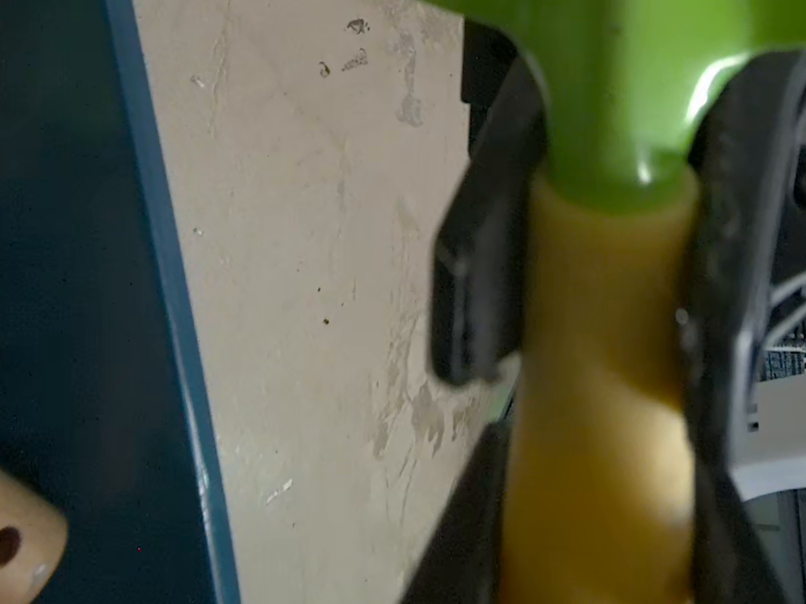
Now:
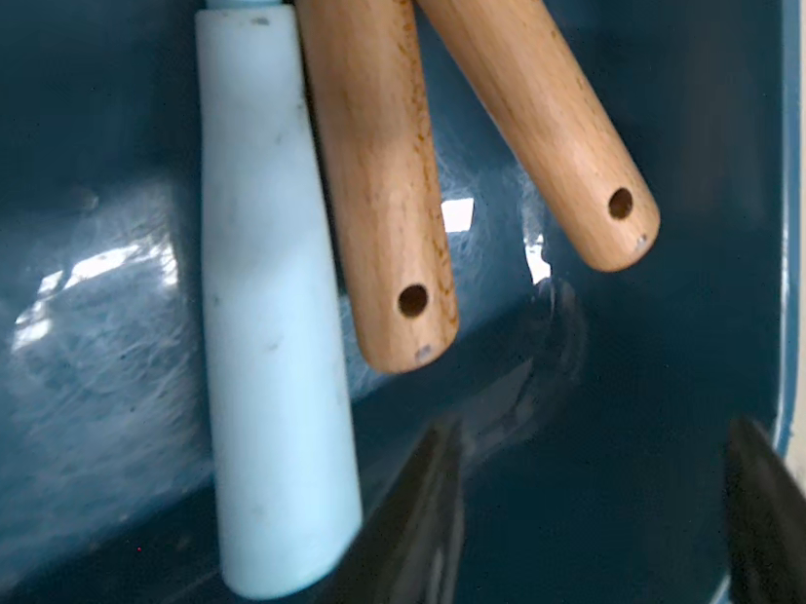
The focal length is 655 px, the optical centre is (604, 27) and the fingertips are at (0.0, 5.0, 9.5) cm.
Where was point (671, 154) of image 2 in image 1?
[85, 445]
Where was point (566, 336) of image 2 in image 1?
out of view
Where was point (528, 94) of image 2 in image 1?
out of view
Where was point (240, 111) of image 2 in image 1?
out of view
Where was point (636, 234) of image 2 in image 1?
[31, 568]
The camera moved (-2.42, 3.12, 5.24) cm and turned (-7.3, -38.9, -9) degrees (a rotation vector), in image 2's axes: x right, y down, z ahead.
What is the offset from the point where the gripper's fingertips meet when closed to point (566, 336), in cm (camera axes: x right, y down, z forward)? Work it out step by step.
In image 1: out of view, so can't triangulate
Estimated depth ~ 18.6 cm
Right of the camera ~ -1.1 cm
Down from the camera ~ 8.2 cm
Offset = (right, down, depth) - fingertips = (-1.1, 8.2, 18.6) - (0.0, 5.0, 9.5) = (-1.1, 3.2, 9.1) cm
Between the fingers? no
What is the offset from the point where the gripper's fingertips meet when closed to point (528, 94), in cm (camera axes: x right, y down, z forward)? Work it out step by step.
In image 1: out of view, so can't triangulate
Estimated depth ~ 14.2 cm
Right of the camera ~ -1.6 cm
Down from the camera ~ 1.3 cm
Offset = (right, down, depth) - fingertips = (-1.6, 1.3, 14.2) - (0.0, 5.0, 9.5) = (-1.6, -3.7, 4.7) cm
Between the fingers? no
